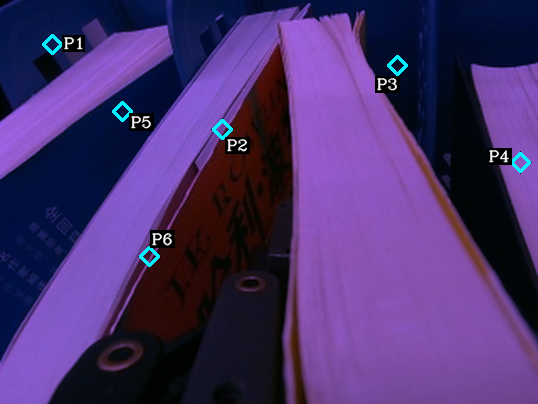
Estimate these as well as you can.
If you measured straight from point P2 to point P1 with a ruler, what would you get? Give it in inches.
5.0 in
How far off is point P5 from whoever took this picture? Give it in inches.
5.8 in
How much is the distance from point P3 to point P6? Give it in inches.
6.8 in
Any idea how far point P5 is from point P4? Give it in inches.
5.7 in
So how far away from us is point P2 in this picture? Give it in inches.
4.0 in
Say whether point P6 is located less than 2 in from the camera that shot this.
no
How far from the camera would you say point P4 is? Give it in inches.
4.3 in
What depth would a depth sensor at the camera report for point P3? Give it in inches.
7.6 in
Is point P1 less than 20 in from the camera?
yes
